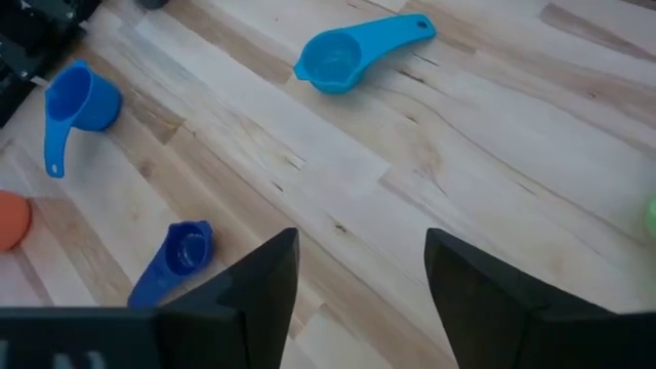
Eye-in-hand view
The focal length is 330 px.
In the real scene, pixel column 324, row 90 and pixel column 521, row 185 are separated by 7 in, point to point.
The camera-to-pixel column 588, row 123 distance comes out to 10 in.
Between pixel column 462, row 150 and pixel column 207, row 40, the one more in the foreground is pixel column 462, row 150.
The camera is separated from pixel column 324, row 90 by 13 in.
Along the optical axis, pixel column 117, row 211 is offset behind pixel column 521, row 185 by 5 in.
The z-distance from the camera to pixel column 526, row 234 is 10 in.
